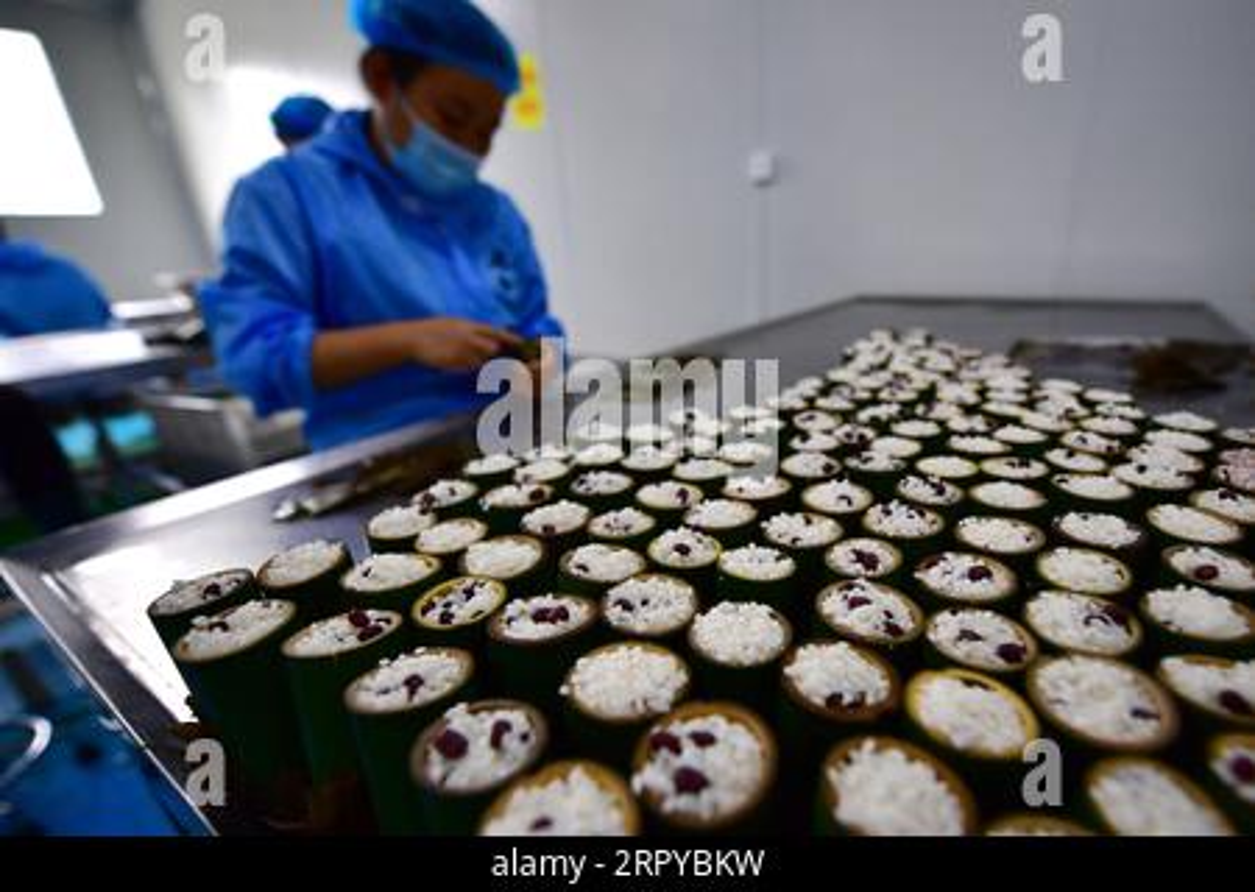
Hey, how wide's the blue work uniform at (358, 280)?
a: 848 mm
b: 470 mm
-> b
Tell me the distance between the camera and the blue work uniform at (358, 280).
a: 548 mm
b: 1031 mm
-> b
